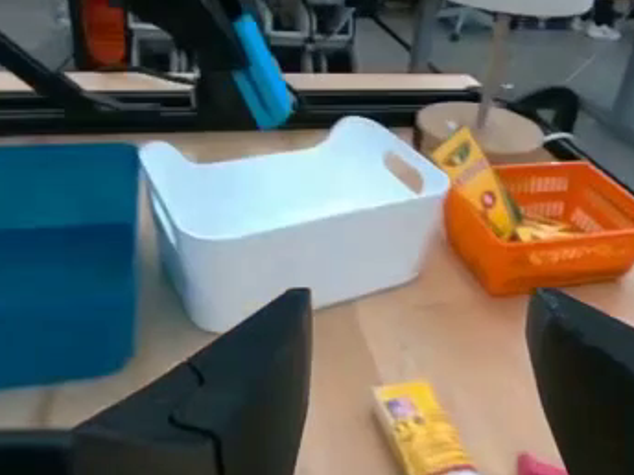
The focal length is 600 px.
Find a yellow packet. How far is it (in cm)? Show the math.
Position in the image: (459, 157)
Edge pixels: (448, 140), (515, 226)
Size in pixels = √((515 - 448)² + (226 - 140)²) = 109 px
Actual size ≈ 9.2 cm
Distance from the camera = focal length × actual size / size in pixels = 600 × 9.2 / 109 = 50.6 cm
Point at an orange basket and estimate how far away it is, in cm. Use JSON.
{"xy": [563, 190], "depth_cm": 54.3}
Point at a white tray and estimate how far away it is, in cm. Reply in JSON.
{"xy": [238, 218], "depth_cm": 48.7}
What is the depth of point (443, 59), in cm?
351.2
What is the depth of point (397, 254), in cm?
42.4
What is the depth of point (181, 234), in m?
0.35
